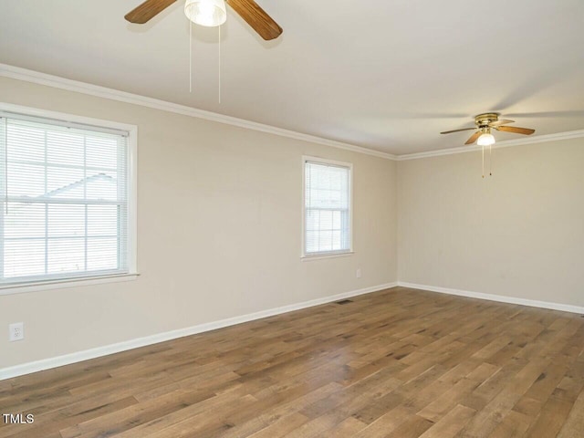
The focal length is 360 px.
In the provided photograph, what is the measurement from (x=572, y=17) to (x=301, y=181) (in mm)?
3432

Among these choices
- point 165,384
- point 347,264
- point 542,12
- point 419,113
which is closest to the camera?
point 542,12

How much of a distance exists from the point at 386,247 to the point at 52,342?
5.22m

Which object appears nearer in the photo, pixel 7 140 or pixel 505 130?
pixel 7 140

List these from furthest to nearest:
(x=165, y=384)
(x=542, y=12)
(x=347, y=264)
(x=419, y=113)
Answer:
(x=347, y=264), (x=419, y=113), (x=165, y=384), (x=542, y=12)

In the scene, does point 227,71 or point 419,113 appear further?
point 419,113

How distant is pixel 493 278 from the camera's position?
570 cm

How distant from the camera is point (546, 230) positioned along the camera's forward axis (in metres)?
5.20

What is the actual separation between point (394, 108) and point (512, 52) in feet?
4.54

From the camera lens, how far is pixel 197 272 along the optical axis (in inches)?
158

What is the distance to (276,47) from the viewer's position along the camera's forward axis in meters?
2.51

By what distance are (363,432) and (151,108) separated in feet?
11.1

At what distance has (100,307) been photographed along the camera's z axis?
10.9 feet

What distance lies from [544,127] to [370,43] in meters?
3.49

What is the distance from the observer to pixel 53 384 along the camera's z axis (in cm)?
276

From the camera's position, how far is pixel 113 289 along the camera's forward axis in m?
3.41

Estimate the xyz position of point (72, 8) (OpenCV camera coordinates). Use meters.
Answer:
(-1.26, -1.20, 2.07)

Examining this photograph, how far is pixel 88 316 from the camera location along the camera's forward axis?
327 centimetres

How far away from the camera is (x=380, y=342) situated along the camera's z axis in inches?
147

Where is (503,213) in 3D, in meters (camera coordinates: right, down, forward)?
(3.27, -0.09, 5.59)

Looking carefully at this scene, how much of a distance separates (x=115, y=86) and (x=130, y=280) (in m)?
1.82

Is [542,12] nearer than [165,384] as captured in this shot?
Yes

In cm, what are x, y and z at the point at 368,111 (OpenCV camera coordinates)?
(84, -119, 400)
